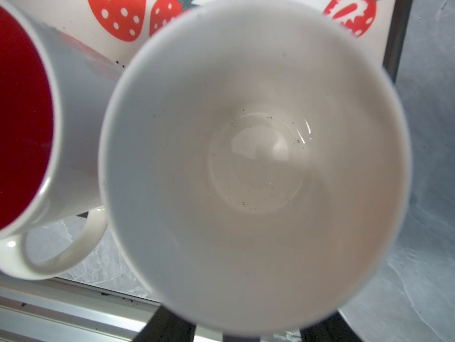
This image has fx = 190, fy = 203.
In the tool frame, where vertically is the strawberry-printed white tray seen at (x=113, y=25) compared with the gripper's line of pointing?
Up: 0.110 m
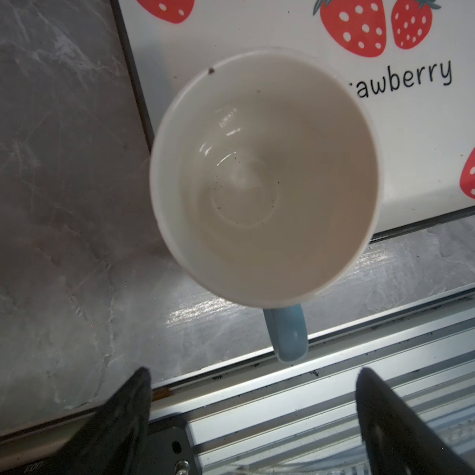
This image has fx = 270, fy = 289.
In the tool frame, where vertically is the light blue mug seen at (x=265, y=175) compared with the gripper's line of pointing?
Up: 0.038 m
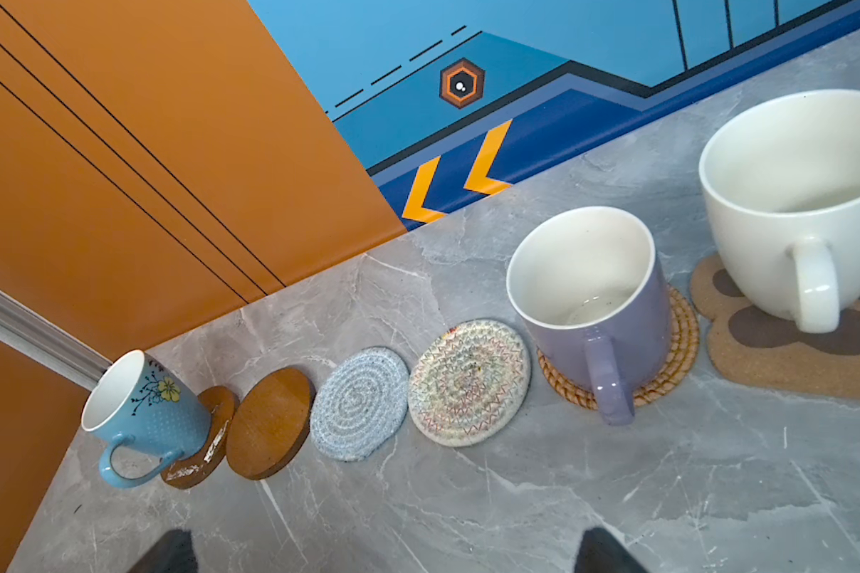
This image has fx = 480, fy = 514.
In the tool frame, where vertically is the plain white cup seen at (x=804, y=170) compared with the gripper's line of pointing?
Up: 0.018 m
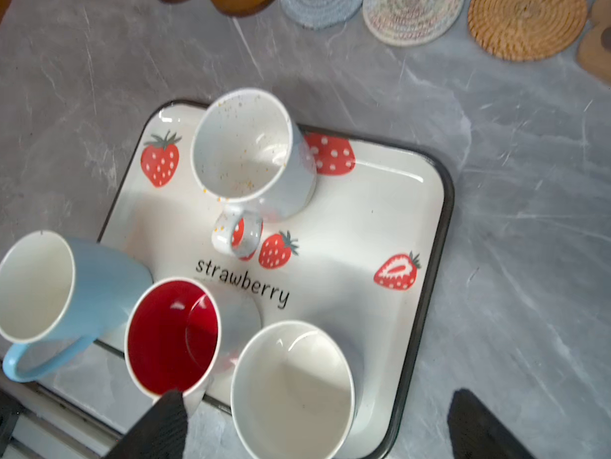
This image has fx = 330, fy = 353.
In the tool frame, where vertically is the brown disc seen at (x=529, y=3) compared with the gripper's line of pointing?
Up: 0.115 m
